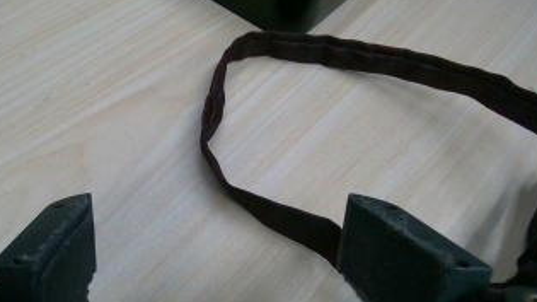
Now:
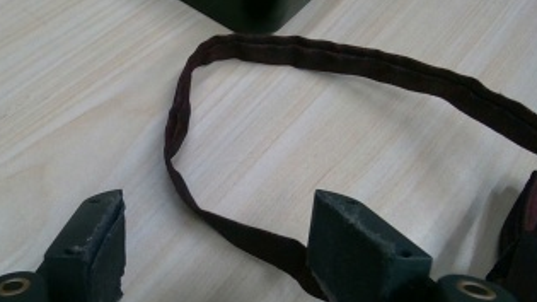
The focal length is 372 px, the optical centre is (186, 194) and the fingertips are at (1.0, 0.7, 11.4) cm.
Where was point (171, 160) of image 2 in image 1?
[207, 144]
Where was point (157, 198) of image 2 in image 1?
[192, 179]
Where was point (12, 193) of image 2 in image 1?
[53, 169]
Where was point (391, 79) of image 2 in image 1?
[419, 77]
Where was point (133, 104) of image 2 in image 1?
[170, 93]
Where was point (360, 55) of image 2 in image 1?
[390, 54]
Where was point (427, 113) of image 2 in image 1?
[453, 112]
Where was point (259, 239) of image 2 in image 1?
[292, 220]
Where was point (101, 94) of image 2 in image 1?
[139, 83]
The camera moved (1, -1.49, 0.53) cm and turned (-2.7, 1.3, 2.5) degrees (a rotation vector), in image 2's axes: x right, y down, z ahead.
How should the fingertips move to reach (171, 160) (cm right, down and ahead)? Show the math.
Match in image 1: (207, 144)
Lens distortion: small
Without the rotation = (207, 144) rotated by (2.7, -1.3, -2.5) degrees = (196, 125)
Parallax in y = 125 - 160 = -35 px
Pixels from centre = 125 - 194 = -69 px
Depth = (focal length · move down - pixels from centre · move ahead) / parallax = (372 · (-1.49) - (-69) · 0.53) / (-35) = (-554.28 - (-36.57)) / (-35) = -517.71 / (-35) = 14.8 cm
Right of the camera = (x - centre x) · depth / focal length = (171 - 186) · 14.8 / 372 = -0.6 cm
Down from the camera = (y - centre y) · depth / focal length = (160 - 194) · 14.8 / 372 = -1.4 cm
Offset = (right, down, depth) - fingertips = (-0.6, -1.4, 14.8) - (1.0, 0.7, 11.4) = (-1.6, -2.1, 3.4) cm
Between the fingers? no
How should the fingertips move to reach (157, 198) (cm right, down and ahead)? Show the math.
Match in image 1: (192, 179)
Lens distortion: small
Without the rotation = (192, 179) rotated by (2.7, -1.3, -2.5) degrees = (183, 161)
Parallax in y = 161 - 198 = -37 px
Pixels from centre = 161 - 194 = -33 px
Depth = (focal length · move down - pixels from centre · move ahead) / parallax = (372 · (-1.49) - (-33) · 0.53) / (-37) = (-554.28 - (-17.49)) / (-37) = -536.79 / (-37) = 14.5 cm
Right of the camera = (x - centre x) · depth / focal length = (157 - 186) · 14.5 / 372 = -1.1 cm
Down from the camera = (y - centre y) · depth / focal length = (198 - 194) · 14.5 / 372 = 0.2 cm
Offset = (right, down, depth) - fingertips = (-1.1, 0.2, 14.5) - (1.0, 0.7, 11.4) = (-2.1, -0.5, 3.1) cm
Between the fingers? no
